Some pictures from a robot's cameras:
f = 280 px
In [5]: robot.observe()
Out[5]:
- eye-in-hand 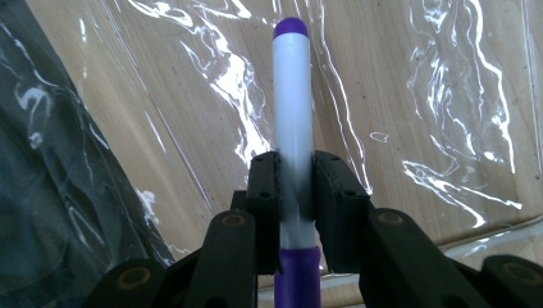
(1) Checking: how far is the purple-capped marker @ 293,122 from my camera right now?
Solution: approx. 10.7 cm
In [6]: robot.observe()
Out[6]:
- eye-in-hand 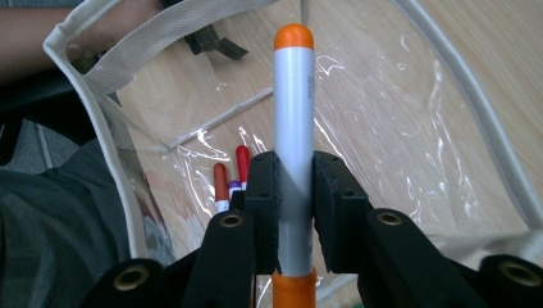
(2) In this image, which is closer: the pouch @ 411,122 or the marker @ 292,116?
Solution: the marker
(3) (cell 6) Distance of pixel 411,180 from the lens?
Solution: approx. 32.7 cm
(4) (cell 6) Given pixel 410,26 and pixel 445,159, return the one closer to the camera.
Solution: pixel 445,159
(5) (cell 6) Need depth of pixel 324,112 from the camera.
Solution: approx. 35.8 cm
